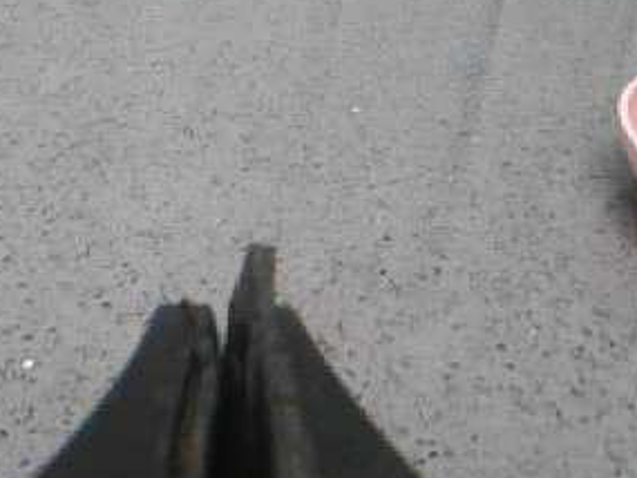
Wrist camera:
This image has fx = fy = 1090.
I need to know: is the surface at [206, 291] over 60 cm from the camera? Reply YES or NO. NO
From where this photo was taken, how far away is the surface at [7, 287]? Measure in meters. 0.278 m
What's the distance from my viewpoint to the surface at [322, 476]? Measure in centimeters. 8.3 cm
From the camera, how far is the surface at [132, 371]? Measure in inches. 4.1 in
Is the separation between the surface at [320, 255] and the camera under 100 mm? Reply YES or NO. NO
